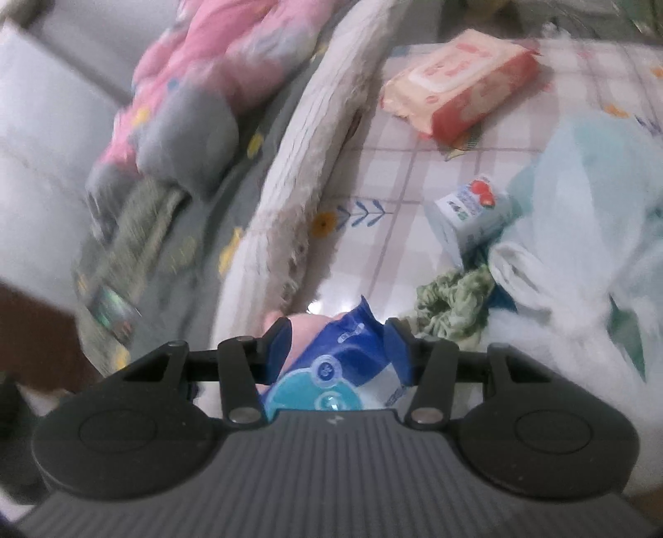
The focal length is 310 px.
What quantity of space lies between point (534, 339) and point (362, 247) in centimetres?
20.9

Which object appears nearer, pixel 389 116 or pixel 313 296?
pixel 313 296

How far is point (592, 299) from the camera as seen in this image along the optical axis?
0.11 metres

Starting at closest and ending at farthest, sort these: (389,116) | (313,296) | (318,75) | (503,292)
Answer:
(503,292)
(313,296)
(389,116)
(318,75)

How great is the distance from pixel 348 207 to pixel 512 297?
0.23 m

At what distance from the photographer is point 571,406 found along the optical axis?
4.9 cm

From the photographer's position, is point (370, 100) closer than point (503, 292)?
No

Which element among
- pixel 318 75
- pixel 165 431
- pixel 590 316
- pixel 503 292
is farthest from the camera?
pixel 318 75

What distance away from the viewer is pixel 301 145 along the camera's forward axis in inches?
13.81

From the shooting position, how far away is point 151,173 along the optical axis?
42.7cm

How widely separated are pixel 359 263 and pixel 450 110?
18.7cm

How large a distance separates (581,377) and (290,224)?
28.3 cm

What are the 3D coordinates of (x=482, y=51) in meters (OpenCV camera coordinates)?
(0.168, -0.238, 0.275)

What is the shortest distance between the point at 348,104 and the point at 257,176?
16.1cm

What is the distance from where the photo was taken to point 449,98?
0.27m

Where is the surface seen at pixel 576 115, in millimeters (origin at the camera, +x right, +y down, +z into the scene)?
(258, -152, 234)

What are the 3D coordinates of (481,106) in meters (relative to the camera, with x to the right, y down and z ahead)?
(0.153, -0.159, 0.279)

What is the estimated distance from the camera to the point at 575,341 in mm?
109

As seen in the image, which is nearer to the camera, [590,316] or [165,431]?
[165,431]

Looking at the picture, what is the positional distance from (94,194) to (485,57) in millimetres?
989

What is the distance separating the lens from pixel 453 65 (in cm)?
28.9

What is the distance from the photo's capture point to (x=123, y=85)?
93.04 inches

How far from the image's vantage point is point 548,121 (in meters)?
0.25
